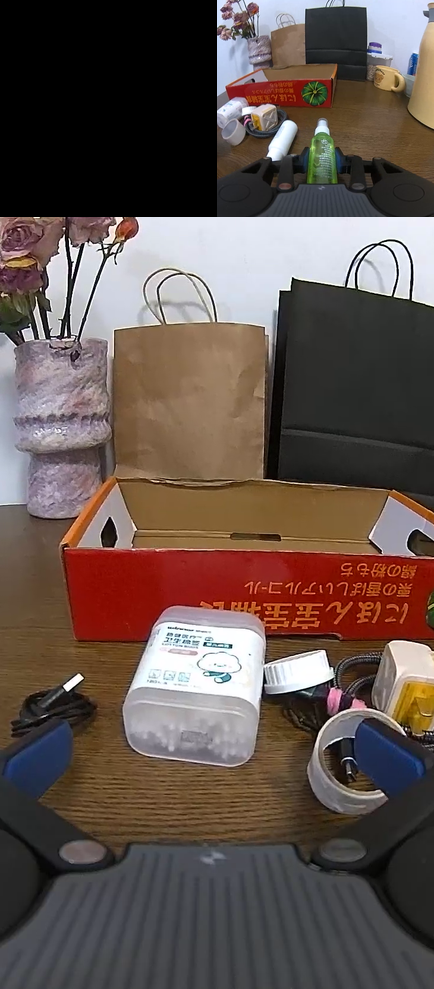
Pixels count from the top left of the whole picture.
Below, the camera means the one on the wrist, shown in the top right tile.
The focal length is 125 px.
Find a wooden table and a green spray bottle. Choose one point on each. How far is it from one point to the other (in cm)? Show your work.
Wooden table: pixel (372, 133), depth ~ 21.8 cm
Green spray bottle: pixel (322, 155), depth ~ 12.1 cm
Difference across the image ~ 9.3 cm
Depth difference = 21.8 - 12.1 = 9.7 cm
Total distance = sqrt(difference across the image**2 + depth difference**2) = sqrt(9.3**2 + 9.7**2) = 13.4 cm
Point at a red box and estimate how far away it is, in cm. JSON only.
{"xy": [282, 93], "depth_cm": 28.8}
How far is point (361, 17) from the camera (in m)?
0.344
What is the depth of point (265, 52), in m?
0.532
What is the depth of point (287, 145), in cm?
17.1
